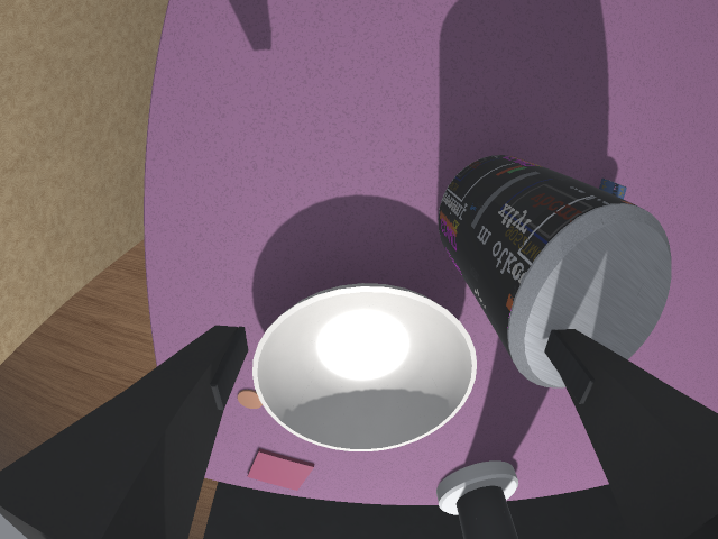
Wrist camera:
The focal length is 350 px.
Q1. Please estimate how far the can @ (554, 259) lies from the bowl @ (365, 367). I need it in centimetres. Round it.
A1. Just about 17 cm.

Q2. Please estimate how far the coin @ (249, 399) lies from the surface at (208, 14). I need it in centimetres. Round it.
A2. Just about 26 cm.

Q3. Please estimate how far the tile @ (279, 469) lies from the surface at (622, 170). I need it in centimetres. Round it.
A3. Just about 38 cm.

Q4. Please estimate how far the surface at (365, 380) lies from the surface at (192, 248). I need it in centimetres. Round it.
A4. Just about 15 cm.

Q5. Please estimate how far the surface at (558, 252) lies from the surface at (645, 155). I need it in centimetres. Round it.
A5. Just about 18 cm.

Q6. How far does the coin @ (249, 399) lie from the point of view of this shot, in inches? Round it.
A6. About 10 in.

